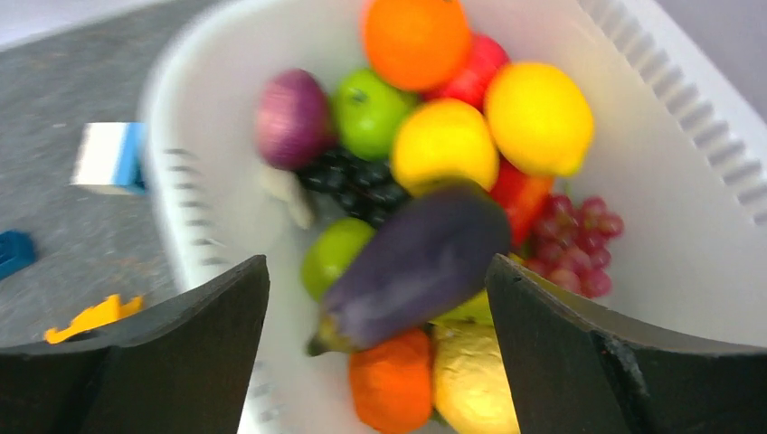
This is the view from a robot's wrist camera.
With y growing downward, would a filter keeping objects whose y is smaller than the y of the purple onion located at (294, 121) keep the dark purple eggplant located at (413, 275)?
Answer: no
Looking from the bottom of the picture upward, is the purple onion seen earlier than the green apple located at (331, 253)?
Answer: no
If x-coordinates increased from the right edge toward the left edge, would the dark purple eggplant have a lower x-coordinate than the purple onion?
Answer: yes
After rotating the photo 90 degrees clockwise, is the dark purple eggplant higher or lower than the purple onion?
Answer: lower
